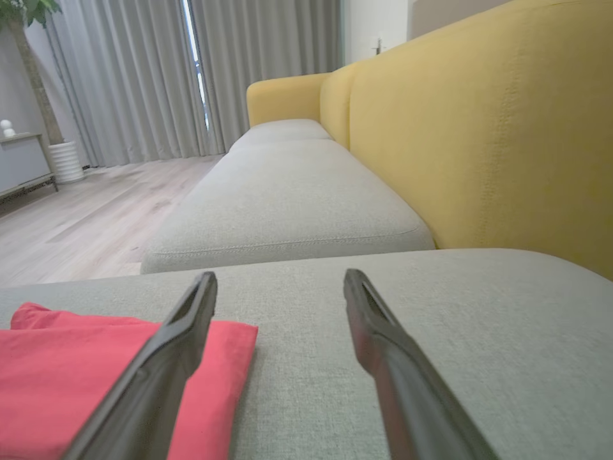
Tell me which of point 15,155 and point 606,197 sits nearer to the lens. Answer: Point 606,197
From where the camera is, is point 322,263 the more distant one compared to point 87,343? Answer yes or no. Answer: Yes
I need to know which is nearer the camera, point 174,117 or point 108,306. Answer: Point 108,306
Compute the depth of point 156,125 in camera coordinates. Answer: 3.44 m
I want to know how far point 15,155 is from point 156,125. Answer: 1.51 m
